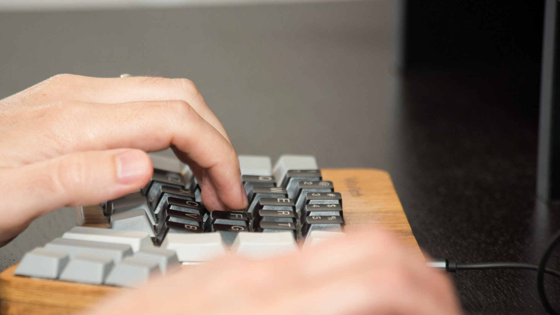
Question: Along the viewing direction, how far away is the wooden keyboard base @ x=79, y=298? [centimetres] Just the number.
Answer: 47.4

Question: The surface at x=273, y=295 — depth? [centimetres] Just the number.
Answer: 40.1

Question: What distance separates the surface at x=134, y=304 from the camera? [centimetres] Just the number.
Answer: 40.4

